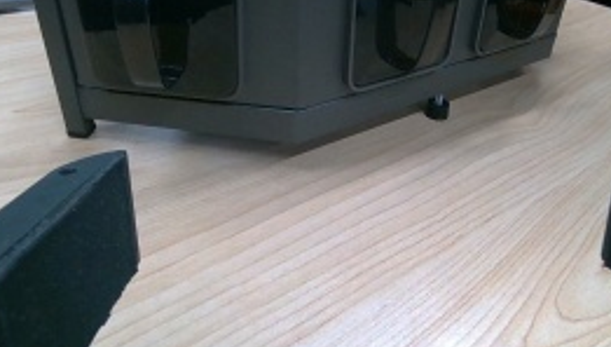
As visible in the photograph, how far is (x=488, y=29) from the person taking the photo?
0.315m

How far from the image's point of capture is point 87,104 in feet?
0.911

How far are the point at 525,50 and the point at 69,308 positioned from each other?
1.181 ft

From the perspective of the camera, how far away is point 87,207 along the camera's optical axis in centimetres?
8.1

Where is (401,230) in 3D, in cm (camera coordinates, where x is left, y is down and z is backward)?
(-4.6, 2.7, -24.5)

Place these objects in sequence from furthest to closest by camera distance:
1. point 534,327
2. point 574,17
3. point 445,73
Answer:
point 574,17
point 445,73
point 534,327

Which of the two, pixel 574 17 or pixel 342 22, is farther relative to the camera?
pixel 574 17

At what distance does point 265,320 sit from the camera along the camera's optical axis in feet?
0.651

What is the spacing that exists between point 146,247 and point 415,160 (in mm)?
155

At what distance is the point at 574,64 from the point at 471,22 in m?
0.188

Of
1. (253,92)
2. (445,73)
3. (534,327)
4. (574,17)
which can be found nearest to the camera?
(534,327)

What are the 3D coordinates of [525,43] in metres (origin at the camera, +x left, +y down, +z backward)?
(-0.157, -0.093, -0.354)

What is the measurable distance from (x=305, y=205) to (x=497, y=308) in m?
0.099

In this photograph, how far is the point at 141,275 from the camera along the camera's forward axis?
0.213 m

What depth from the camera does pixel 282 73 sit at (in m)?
0.244

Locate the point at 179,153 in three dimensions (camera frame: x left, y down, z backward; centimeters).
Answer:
(7.0, -1.1, -28.6)

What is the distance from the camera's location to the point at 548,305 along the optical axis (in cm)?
21.2

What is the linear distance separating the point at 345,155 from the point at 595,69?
0.276 meters

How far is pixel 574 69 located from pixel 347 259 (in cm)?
31.6

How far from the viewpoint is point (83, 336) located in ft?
0.266

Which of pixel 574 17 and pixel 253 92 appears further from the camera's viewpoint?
pixel 574 17

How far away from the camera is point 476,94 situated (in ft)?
1.225
